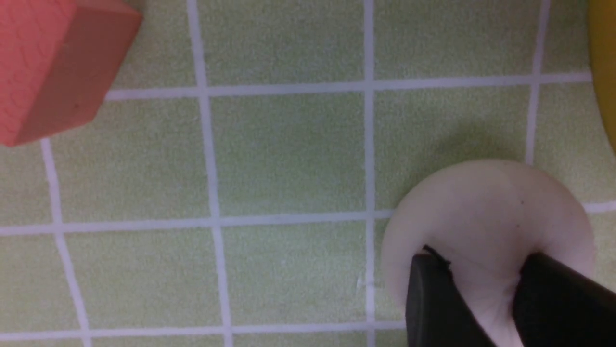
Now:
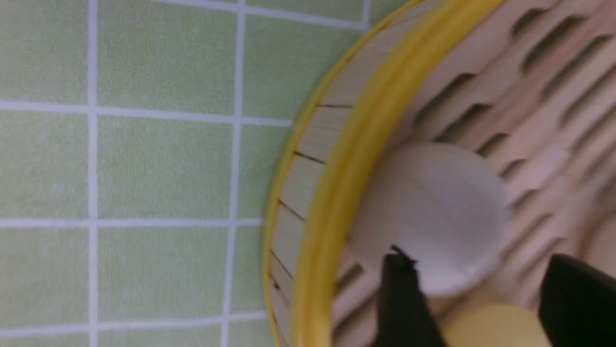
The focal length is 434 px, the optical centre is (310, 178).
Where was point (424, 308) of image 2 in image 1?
on the gripper
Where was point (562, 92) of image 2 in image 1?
out of view
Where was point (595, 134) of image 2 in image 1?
out of view
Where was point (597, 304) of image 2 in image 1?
on the gripper
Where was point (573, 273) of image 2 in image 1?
on the gripper
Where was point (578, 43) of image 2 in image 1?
out of view
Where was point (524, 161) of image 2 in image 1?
out of view
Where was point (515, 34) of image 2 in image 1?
out of view
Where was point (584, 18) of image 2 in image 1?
out of view
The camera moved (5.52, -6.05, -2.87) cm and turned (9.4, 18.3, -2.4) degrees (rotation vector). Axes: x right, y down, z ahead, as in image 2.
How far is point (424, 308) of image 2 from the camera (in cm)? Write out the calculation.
In image 1: it moves with the camera, so can't triangulate
Depth ≈ 8.6 cm
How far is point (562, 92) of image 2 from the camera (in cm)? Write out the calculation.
In image 1: out of view, so can't triangulate
Depth ≈ 17.6 cm
